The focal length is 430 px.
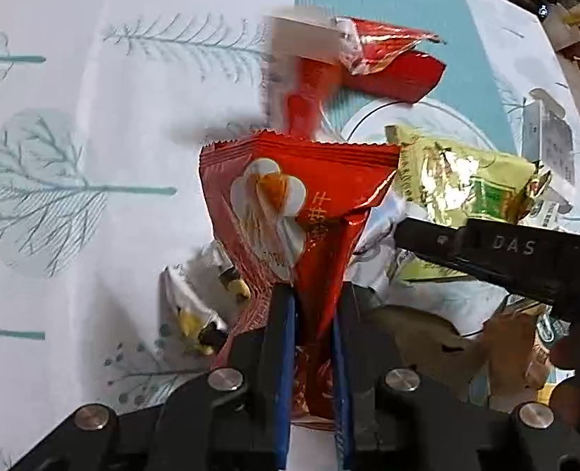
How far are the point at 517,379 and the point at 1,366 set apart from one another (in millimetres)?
284

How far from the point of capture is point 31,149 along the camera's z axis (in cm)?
21.1

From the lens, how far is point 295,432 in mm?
230

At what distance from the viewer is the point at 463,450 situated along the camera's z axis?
0.064m

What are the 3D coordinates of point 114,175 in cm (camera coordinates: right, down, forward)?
(-9.9, -3.2, 22.8)

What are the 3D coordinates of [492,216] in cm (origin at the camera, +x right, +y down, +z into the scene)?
(15.5, -1.2, 30.6)

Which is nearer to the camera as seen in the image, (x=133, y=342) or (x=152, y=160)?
(x=133, y=342)

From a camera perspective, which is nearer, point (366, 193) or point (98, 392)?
point (366, 193)

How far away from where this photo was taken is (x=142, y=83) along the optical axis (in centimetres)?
24.8

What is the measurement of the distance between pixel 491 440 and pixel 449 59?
38.5 cm

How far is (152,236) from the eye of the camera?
0.229 meters

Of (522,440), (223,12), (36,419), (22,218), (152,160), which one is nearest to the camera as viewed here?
(522,440)

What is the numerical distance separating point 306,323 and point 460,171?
22.5 centimetres

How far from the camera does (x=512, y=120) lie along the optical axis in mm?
386

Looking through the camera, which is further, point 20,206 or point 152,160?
point 152,160

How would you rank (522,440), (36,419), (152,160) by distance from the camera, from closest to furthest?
(522,440) → (36,419) → (152,160)

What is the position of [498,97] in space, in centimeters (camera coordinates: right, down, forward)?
(21.3, -13.7, 38.7)

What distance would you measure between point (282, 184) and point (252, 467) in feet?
0.251

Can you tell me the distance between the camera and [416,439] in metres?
0.070

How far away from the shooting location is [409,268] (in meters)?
0.283

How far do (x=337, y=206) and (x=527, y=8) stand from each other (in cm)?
198.7

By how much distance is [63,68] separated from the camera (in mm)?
228
